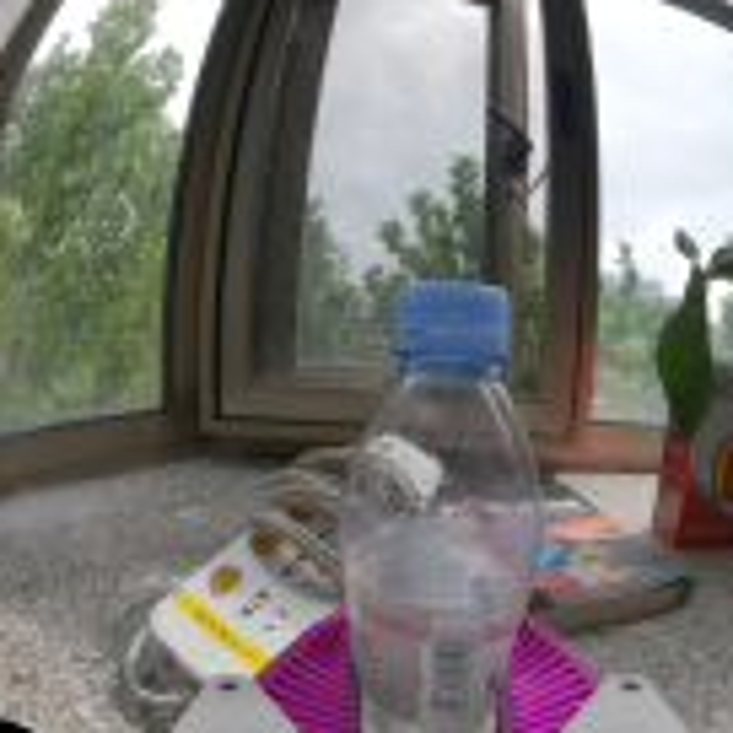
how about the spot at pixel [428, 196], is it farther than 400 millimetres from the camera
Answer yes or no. yes
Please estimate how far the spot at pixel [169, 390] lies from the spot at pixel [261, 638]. 621 millimetres
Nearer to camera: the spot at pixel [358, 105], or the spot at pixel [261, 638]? the spot at pixel [261, 638]
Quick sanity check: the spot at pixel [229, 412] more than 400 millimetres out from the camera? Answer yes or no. yes
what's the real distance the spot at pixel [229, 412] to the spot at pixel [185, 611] 516 millimetres
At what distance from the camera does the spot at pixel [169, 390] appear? 767 millimetres
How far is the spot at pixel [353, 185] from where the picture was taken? 726 millimetres
